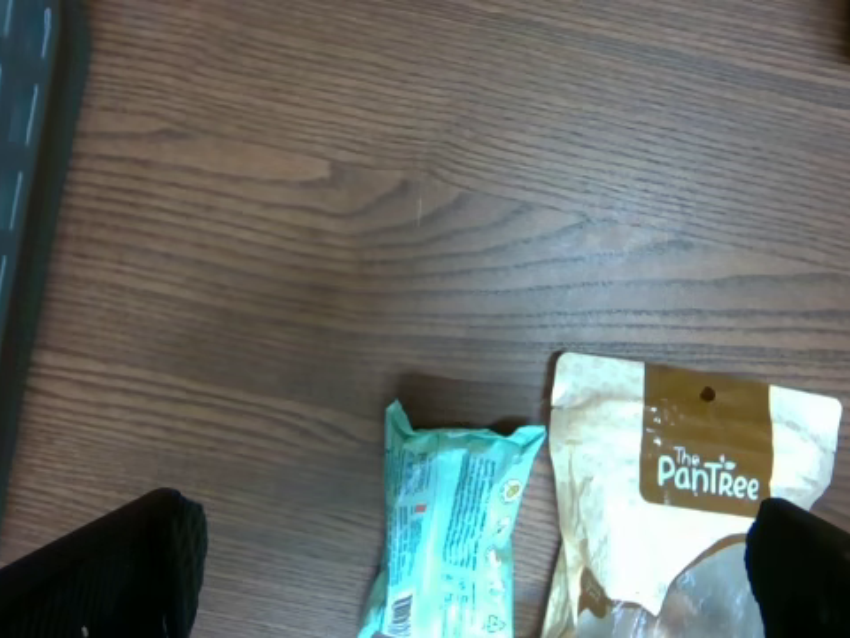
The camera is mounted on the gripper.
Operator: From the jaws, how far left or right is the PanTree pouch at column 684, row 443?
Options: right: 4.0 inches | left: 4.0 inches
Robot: right: 4.0 inches
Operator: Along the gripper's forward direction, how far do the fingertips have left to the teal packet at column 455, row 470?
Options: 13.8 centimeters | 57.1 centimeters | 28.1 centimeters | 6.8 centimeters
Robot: 13.8 centimeters
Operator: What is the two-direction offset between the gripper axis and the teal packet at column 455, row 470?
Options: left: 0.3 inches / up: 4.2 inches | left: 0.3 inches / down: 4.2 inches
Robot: left: 0.3 inches / down: 4.2 inches
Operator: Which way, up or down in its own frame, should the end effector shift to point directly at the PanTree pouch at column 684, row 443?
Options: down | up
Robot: down
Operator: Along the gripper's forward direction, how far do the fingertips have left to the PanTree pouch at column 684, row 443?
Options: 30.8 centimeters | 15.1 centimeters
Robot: 15.1 centimeters
